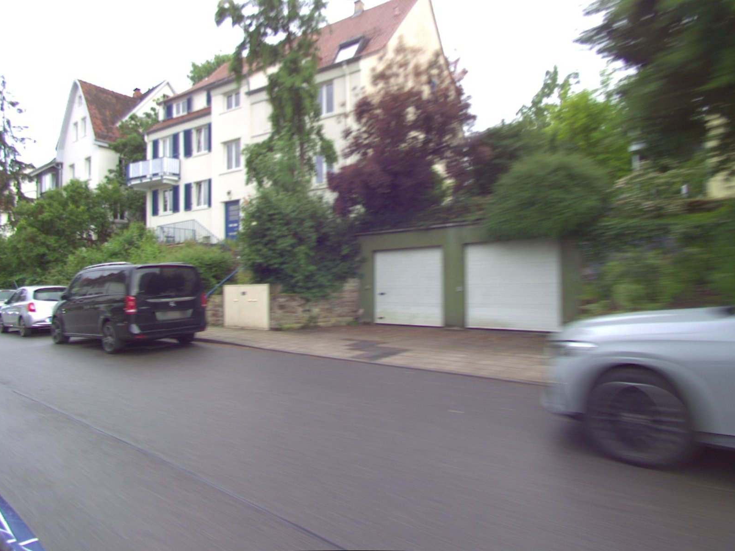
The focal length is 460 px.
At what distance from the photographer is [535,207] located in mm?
10689

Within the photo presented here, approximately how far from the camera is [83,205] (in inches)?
1043

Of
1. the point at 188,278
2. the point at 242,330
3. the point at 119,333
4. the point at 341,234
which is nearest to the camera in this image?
the point at 119,333

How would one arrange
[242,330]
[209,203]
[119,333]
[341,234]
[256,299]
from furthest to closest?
[209,203] → [341,234] → [256,299] → [242,330] → [119,333]

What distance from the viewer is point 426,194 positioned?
13863 mm

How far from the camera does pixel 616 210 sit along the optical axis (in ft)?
34.1

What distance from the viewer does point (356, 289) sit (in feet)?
47.0

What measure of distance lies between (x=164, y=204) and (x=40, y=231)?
7.36 metres

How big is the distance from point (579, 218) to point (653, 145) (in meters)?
2.27

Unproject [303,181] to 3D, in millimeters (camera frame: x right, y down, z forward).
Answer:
(-2053, -2938, 14651)

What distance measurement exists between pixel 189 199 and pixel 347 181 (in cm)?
1466

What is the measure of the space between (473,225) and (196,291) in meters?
7.02

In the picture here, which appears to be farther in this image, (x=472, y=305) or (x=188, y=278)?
(x=472, y=305)

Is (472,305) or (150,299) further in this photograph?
(472,305)

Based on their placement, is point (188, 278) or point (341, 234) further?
point (341, 234)

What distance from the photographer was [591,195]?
1035 centimetres

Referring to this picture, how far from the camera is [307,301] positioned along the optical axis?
1301 centimetres

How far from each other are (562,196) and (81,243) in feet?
87.5

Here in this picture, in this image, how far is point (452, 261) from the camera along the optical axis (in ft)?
40.9

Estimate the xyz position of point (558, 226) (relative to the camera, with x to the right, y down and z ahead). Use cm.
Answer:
(427, -107, 1037)

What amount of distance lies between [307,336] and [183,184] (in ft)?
59.2

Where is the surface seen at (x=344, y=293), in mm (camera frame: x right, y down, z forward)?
(-697, 522, 13958)

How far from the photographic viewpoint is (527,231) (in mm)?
10969
